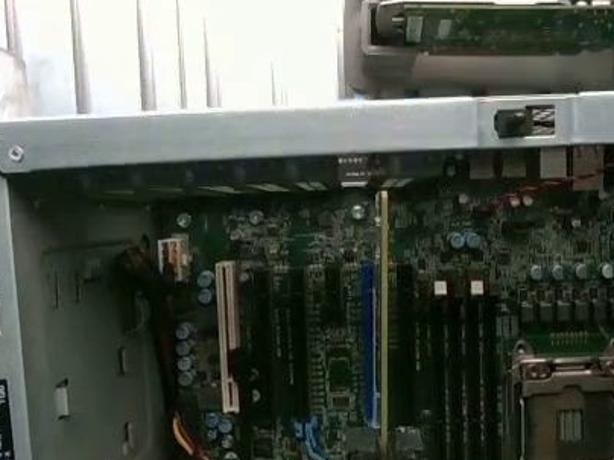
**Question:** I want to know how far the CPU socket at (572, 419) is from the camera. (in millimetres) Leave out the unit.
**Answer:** 334

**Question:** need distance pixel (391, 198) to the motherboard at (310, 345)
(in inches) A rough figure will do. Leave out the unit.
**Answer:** 4

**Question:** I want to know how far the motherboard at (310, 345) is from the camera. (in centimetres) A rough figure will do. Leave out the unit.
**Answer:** 35

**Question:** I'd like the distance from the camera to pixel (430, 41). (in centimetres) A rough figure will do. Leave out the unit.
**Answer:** 31

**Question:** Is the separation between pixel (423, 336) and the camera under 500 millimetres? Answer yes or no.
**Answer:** yes

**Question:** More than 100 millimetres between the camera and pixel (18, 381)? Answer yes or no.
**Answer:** yes

